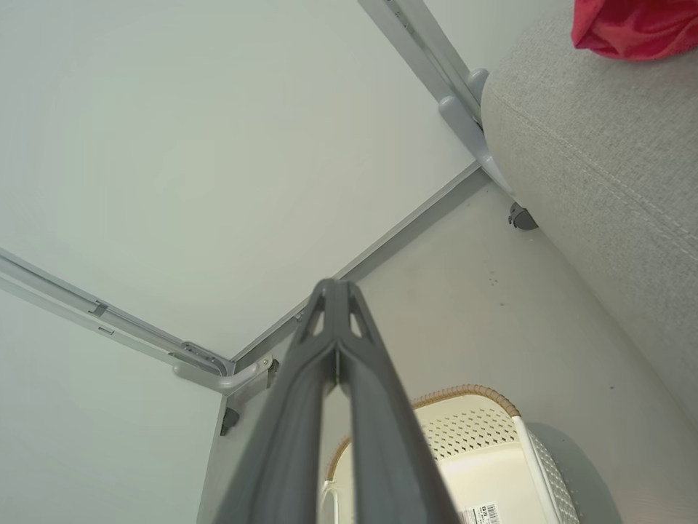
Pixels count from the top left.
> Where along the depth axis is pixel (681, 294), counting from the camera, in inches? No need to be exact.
8 in
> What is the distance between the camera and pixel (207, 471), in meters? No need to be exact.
0.89 m
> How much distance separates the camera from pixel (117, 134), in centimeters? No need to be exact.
73 cm
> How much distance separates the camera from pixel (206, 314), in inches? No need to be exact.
42 in
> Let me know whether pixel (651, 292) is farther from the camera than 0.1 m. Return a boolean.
true
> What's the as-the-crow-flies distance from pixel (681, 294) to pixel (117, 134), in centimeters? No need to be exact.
91 cm
